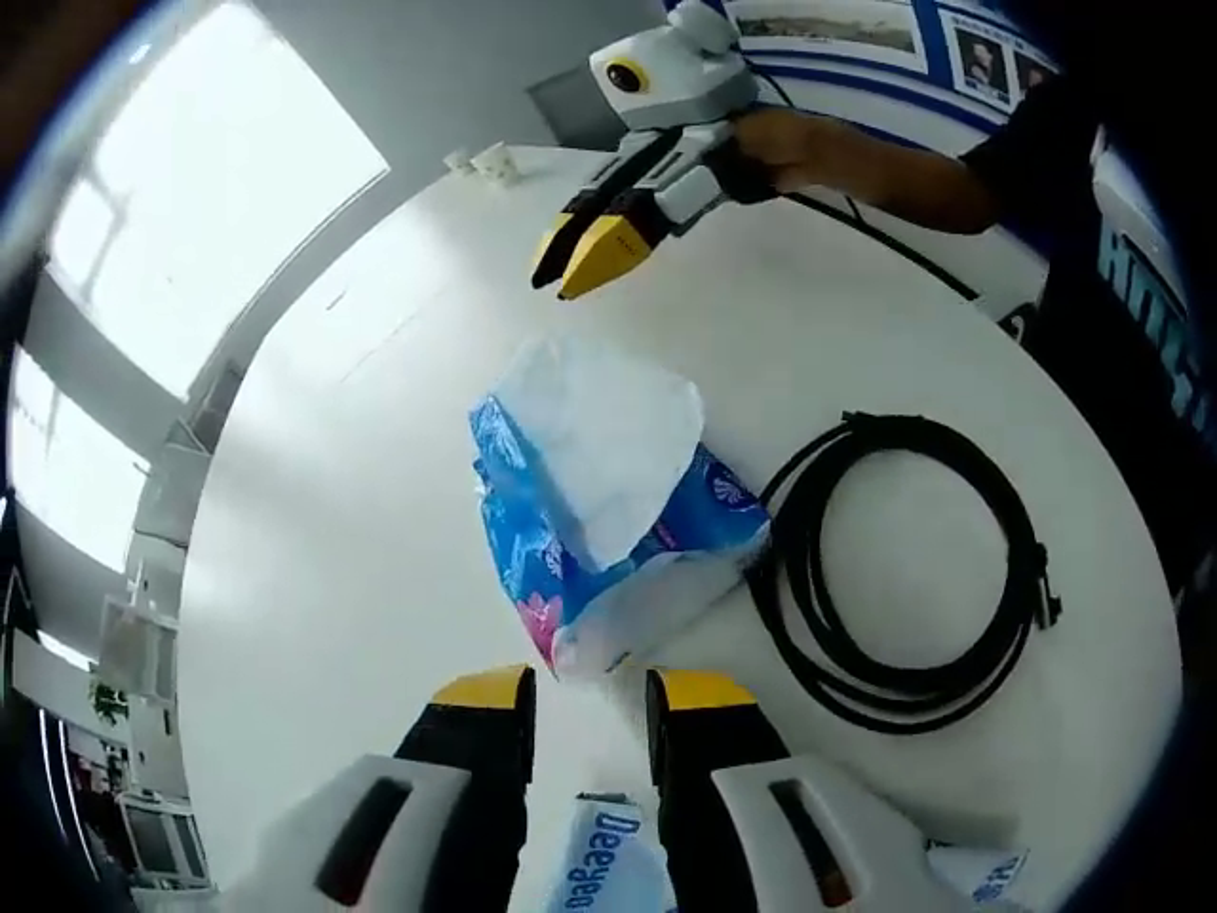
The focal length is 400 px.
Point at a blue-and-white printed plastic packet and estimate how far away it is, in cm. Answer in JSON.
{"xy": [622, 527], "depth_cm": 11.8}
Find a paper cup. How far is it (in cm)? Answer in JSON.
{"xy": [497, 166], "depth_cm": 54.1}
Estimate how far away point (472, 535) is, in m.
0.223
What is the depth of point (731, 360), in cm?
21.1
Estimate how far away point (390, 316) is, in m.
0.441
